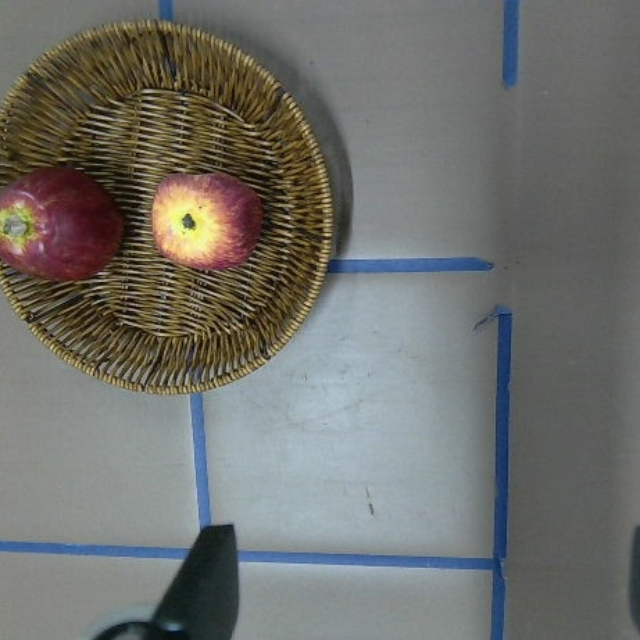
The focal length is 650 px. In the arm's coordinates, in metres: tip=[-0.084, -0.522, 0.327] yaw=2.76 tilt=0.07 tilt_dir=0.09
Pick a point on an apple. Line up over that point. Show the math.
Apple: at (53, 225)
Where the gripper would land: (428, 280)
Error right in the image ≈ -0.235 m
Error up in the image ≈ 0.049 m
Image right, in the arm's axes = (cos(yaw), sin(yaw)) = (cos(2.76), sin(2.76)) = (-0.928, 0.372)
Image up, in the arm's axes = (-sin(yaw), cos(yaw)) = (-0.372, -0.928)
Move = error right × image right + error up × image up = -0.235 × (-0.928, 0.372) + 0.049 × (-0.372, -0.928) = (0.200, -0.133) m
Target = tip + move = (-0.084, -0.522) + (0.200, -0.133) = (0.116, -0.655) m
Length of the move = √(0.200² + (-0.133)²) = 0.240 m
Already lined up (within 0.02 m)? 0.240 ≥ 0.02, so no
